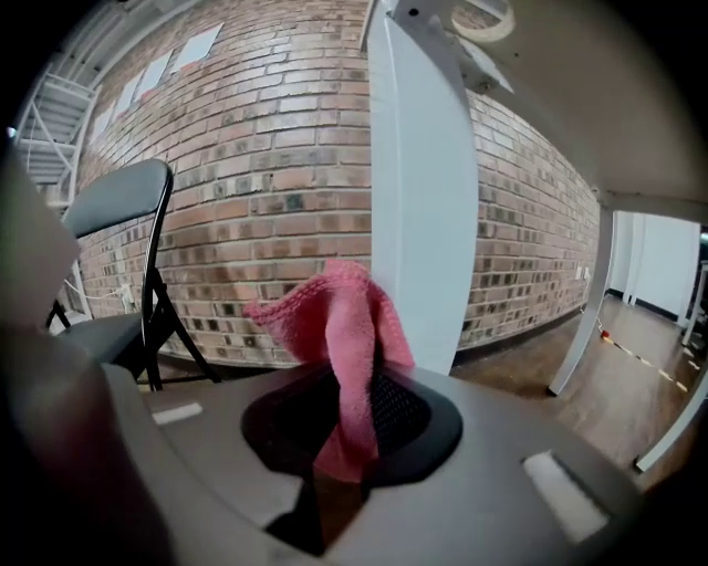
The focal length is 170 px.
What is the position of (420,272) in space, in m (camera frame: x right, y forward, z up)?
(0.035, 0.092, 0.003)

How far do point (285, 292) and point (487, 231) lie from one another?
2.218 feet

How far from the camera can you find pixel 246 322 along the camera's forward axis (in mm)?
467

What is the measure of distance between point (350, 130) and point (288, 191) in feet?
0.777

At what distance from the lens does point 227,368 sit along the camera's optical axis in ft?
1.625

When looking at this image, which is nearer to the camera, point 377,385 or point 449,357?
point 377,385

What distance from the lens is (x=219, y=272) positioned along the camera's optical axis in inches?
16.49

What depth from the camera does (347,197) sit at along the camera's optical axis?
0.413 metres

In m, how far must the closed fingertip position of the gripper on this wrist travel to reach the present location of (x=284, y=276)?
0.397

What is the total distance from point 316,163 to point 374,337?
456mm

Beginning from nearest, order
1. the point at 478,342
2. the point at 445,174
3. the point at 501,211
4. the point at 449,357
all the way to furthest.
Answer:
the point at 445,174 < the point at 449,357 < the point at 501,211 < the point at 478,342

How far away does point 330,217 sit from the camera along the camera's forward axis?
42.1 centimetres

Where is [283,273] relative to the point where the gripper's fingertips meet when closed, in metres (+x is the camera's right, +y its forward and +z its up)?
(-0.202, 0.337, 0.064)

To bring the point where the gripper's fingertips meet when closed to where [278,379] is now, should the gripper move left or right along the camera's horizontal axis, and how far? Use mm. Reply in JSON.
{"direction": "left", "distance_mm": 30}

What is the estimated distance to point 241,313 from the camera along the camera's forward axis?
1.502 feet

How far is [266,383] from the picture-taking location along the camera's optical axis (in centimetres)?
6.1

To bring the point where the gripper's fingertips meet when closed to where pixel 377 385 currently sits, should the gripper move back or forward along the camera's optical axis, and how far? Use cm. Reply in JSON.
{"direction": "back", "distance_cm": 2.1}

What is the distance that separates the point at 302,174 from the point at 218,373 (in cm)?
77.5

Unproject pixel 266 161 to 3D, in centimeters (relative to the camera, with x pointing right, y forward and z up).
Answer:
(-24.8, 36.3, 31.0)

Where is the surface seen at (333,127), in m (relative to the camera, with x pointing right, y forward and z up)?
(-0.068, 0.360, 0.404)

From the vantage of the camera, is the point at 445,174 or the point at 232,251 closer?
the point at 445,174

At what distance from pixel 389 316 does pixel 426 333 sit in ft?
0.095

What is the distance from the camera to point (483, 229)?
0.476 meters

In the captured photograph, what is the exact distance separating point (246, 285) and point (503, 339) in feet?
3.462

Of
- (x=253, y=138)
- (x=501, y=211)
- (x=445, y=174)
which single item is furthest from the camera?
(x=501, y=211)

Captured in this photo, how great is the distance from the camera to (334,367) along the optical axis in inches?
3.46
